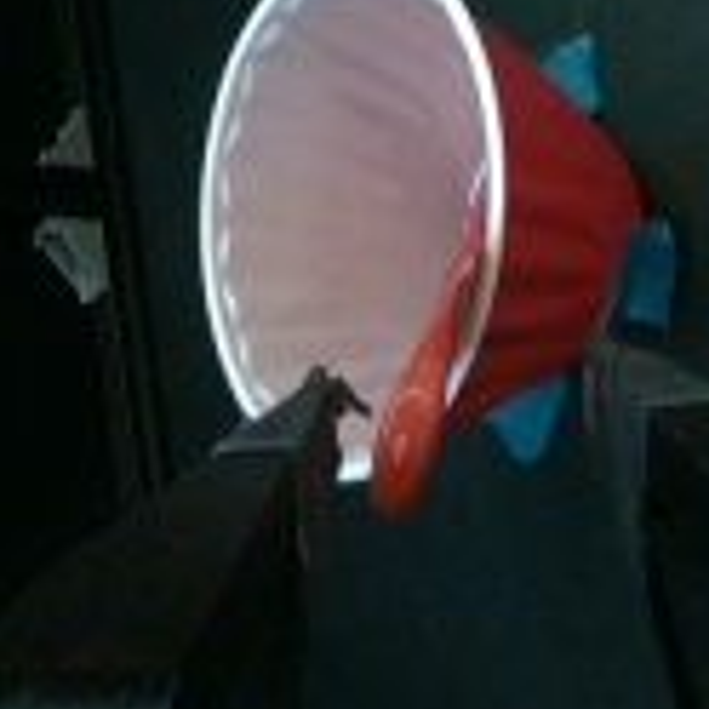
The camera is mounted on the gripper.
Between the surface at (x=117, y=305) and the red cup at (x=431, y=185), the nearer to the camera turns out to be the red cup at (x=431, y=185).
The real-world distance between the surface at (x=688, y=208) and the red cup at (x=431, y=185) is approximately 8.1 cm.
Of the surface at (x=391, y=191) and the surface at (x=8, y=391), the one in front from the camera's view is the surface at (x=391, y=191).
